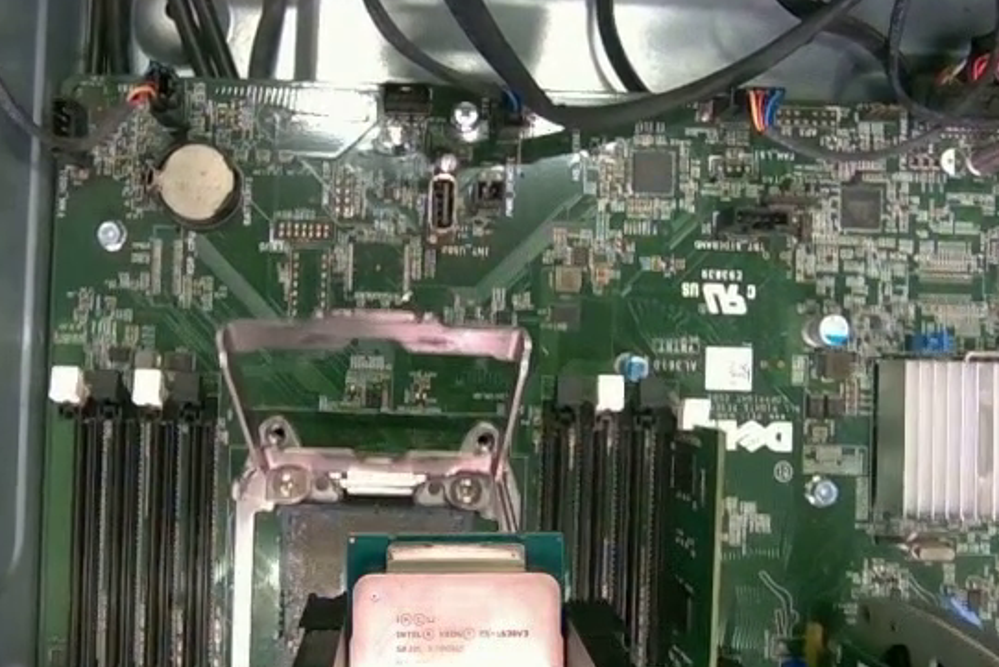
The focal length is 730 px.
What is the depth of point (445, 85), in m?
0.201
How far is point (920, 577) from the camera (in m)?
0.201
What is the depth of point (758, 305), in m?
0.201
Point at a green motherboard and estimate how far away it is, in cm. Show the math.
Location: (673, 255)
Endpoints: (52, 407), (879, 407)
Size in the image = 879 − 52 = 827 px
Real size ≈ 22.3 cm
Distance = focal length × real size ÷ size in the image = 730 × 22.3 ÷ 827 = 19.7 cm
